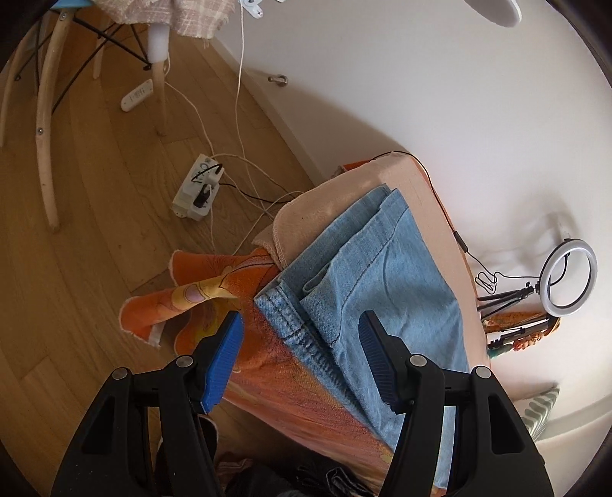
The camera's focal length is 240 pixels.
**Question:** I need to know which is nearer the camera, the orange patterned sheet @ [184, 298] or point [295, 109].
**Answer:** the orange patterned sheet @ [184, 298]

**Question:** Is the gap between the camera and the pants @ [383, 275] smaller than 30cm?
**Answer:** yes

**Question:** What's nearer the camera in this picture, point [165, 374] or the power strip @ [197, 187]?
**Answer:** point [165, 374]

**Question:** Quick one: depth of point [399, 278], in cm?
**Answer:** 22.6cm

